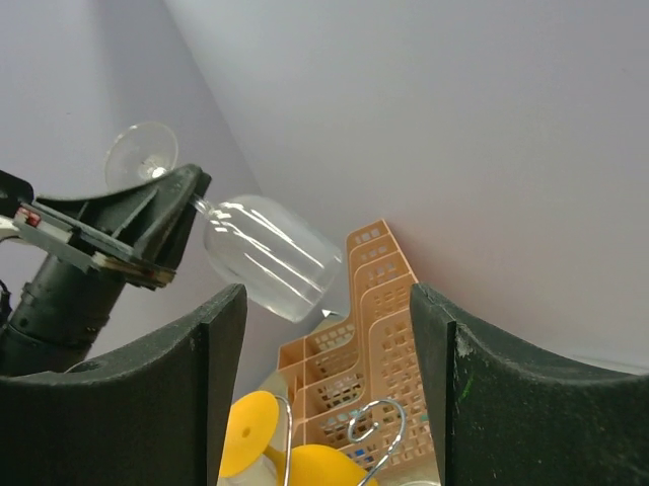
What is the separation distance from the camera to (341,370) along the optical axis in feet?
2.690

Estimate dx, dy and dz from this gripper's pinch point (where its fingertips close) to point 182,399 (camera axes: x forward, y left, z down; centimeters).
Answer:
(-6.4, 3.1, 1.7)

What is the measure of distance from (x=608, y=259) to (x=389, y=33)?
45.0cm

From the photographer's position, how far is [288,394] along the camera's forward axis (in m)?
0.815

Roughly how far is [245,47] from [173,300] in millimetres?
537

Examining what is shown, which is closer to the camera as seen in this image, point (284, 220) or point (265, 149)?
point (284, 220)

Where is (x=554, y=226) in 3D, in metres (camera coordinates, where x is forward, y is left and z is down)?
(0.583, -0.329, -0.033)

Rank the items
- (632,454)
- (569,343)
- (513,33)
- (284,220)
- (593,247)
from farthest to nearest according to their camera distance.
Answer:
(569,343) → (593,247) → (513,33) → (284,220) → (632,454)

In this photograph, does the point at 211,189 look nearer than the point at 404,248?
No

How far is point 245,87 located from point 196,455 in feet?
2.760

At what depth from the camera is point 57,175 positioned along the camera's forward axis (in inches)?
28.19

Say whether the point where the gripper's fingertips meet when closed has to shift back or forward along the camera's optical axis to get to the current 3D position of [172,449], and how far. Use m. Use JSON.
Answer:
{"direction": "back", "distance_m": 0.068}

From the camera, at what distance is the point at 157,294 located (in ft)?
2.722

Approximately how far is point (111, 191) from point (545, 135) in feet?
1.682

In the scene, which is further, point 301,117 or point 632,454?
point 301,117

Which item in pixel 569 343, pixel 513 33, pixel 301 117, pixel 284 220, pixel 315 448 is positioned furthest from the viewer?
pixel 301 117

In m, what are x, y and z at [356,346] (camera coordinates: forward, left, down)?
(0.802, -0.051, 0.198)

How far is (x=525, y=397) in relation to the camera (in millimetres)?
62

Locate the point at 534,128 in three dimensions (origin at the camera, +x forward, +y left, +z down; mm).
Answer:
(524, -271, -160)

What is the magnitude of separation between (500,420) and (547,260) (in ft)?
2.061

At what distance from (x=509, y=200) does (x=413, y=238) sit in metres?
0.209

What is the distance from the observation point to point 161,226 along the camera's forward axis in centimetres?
28.2

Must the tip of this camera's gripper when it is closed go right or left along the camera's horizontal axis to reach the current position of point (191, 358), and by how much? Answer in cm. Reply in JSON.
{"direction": "left", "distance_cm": 3.1}

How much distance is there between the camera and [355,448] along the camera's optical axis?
0.585m

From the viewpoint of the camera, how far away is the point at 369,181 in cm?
76.3

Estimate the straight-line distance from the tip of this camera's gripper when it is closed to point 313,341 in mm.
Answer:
751

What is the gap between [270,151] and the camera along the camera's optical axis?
2.941 feet
